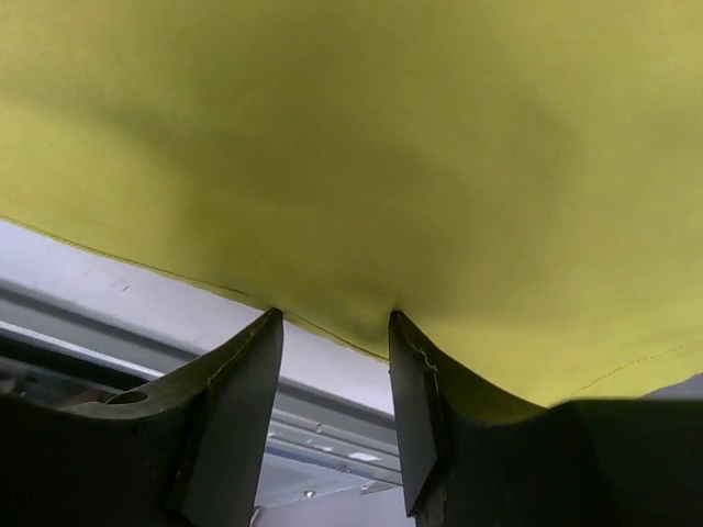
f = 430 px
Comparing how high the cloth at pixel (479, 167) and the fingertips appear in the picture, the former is higher.
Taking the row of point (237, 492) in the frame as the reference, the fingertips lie above it.
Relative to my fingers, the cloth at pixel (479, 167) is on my right.
